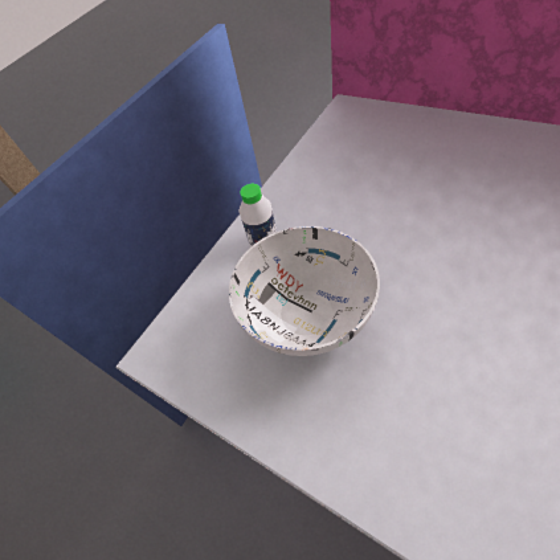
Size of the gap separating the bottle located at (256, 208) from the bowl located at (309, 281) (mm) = 41
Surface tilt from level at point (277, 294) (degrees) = 35
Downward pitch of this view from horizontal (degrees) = 53
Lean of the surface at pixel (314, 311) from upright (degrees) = 90
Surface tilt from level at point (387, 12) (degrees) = 90
